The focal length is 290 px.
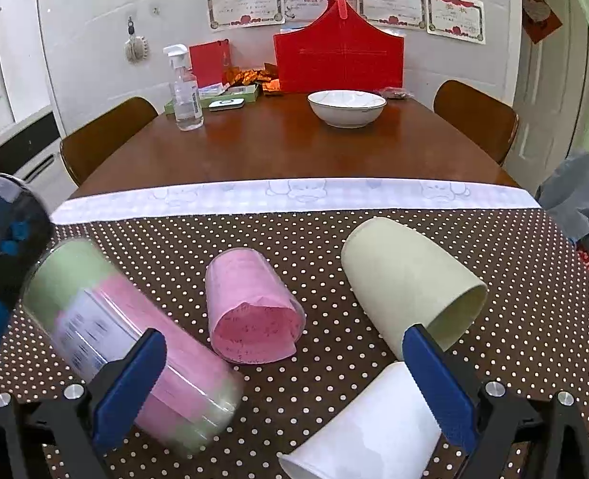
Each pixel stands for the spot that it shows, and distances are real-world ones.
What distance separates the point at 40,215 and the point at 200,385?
5.39 inches

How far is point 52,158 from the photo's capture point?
0.981 m

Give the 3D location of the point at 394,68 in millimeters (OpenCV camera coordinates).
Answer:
(328, -551, 795)

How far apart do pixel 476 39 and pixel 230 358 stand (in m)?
1.378

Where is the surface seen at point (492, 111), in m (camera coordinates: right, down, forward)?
(0.555, -0.358, 0.626)

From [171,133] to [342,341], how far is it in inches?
24.80

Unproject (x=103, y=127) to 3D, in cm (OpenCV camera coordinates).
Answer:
(-54.1, -32.6, 66.5)

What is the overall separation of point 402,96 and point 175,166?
0.710 metres

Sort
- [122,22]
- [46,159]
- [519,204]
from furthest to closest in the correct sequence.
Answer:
[46,159] > [122,22] > [519,204]

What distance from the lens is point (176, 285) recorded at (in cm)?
26.5

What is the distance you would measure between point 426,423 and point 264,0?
118.0 centimetres

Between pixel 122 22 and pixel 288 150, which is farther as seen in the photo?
pixel 122 22

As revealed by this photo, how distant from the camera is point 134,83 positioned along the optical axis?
0.960m

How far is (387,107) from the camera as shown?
71.5 centimetres

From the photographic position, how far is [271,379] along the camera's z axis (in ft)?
0.640

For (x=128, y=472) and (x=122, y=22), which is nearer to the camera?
(x=128, y=472)

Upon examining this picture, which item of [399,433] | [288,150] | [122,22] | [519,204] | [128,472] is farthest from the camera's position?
[122,22]

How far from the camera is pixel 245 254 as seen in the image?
21.7cm

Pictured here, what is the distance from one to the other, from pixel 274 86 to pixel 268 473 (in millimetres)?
971

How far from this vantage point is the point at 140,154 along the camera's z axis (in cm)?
54.9

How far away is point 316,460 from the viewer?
0.102 metres

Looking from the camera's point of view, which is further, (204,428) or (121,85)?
(121,85)

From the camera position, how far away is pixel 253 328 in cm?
20.8
